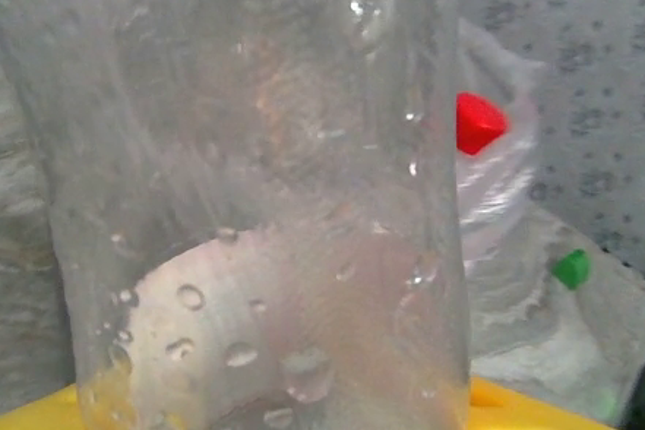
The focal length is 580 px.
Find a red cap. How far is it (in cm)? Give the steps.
Location: (481, 120)
Edges: (457, 123), (508, 123)
Apparent size = 508 - 457 = 51 px
Real size: about 2.4 cm
Distance from the camera = focal length * real size / apparent size = 580 * 2.4 / 51 = 27.3 cm
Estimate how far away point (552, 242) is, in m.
0.704
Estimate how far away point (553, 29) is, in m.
0.739
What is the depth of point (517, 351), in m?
0.555
